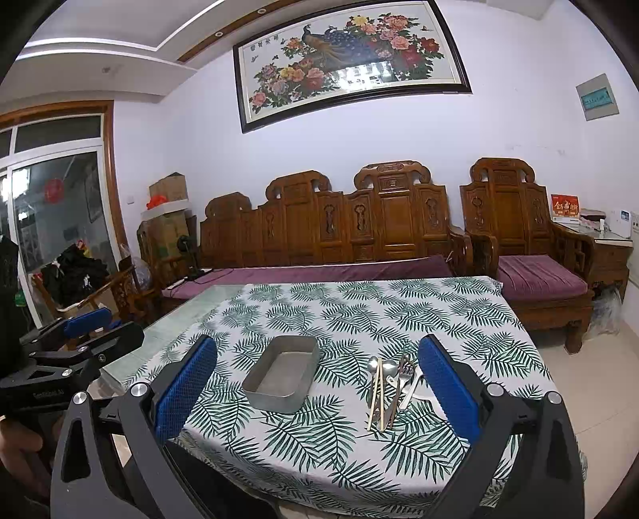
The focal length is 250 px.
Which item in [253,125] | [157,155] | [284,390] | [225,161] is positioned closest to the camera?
[284,390]

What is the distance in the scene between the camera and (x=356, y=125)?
4.941 ft

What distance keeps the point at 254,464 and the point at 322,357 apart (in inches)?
12.49

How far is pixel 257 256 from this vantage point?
6.458ft

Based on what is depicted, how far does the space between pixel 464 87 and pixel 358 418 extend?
1936 millimetres

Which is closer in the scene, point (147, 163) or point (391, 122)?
point (391, 122)

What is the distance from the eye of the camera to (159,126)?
2052 millimetres

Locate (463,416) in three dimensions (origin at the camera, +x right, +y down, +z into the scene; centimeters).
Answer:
(5.4, 5.5, 6.8)

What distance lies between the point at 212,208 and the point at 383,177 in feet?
5.051

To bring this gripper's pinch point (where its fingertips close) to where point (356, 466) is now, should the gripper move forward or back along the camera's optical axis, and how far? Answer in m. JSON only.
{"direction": "forward", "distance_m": 0.163}

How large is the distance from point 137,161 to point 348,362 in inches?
109.06

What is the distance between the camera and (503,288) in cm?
87.7

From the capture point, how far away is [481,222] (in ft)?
4.381

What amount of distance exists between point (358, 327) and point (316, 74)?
181.3cm

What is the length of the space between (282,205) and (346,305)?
4.019ft

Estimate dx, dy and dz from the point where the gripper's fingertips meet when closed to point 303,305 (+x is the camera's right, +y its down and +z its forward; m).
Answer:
(-0.055, 0.097, 0.771)

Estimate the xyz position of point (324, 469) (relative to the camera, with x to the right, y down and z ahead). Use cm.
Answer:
(0.9, 31.7, 29.5)

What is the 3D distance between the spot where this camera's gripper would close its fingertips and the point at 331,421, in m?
0.363

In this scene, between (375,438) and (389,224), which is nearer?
(375,438)

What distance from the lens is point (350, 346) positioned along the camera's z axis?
2.026 feet

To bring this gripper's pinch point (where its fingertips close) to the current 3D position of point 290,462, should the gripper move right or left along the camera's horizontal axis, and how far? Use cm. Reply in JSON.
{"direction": "left", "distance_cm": 4.7}

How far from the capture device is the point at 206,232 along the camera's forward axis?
85.06 inches

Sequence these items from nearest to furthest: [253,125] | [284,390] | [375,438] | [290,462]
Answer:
[290,462] < [375,438] < [284,390] < [253,125]

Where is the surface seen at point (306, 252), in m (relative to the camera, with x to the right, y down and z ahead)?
(-0.086, -0.127, 1.801)

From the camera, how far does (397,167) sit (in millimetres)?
1489

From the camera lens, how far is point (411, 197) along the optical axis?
149.6 cm

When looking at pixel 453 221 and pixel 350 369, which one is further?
pixel 453 221
